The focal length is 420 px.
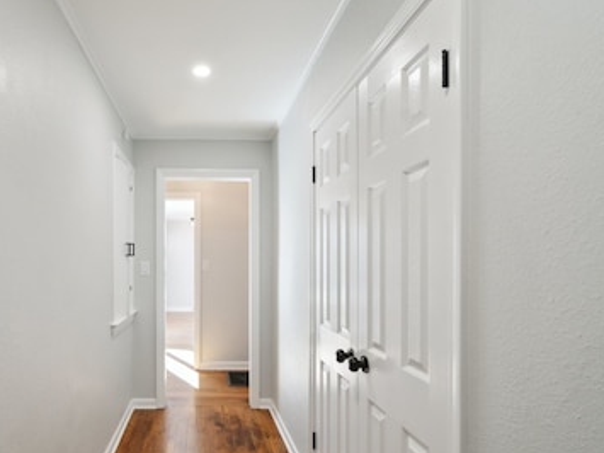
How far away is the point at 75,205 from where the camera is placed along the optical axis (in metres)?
1.88

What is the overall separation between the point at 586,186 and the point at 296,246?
6.71 feet

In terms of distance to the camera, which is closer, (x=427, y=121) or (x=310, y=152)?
(x=427, y=121)

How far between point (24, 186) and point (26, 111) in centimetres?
26

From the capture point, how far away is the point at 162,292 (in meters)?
3.49

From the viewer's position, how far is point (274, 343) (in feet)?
12.0

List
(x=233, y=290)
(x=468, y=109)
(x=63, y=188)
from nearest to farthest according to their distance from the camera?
(x=468, y=109), (x=63, y=188), (x=233, y=290)

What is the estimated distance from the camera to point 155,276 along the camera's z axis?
352cm

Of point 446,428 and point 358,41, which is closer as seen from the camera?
point 446,428

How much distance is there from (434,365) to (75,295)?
1570mm

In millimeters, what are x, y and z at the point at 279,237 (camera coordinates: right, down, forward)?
(-208, 101, 3357)

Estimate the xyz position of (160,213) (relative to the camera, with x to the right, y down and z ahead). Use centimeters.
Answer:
(-125, -11, 354)

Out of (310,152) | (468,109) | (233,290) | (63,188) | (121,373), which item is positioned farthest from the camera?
(233,290)

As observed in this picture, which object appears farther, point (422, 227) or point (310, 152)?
point (310, 152)

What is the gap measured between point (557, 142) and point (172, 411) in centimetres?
344

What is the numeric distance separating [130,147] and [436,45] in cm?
288

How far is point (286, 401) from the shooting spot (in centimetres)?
298

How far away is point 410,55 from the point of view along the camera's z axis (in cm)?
134

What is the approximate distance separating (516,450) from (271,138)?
3.21 m

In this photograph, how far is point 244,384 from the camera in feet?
14.1

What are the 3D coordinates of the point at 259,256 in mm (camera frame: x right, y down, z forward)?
(-405, 274, 3697)

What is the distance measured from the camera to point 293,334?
9.19 feet

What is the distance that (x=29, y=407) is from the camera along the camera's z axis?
4.12ft
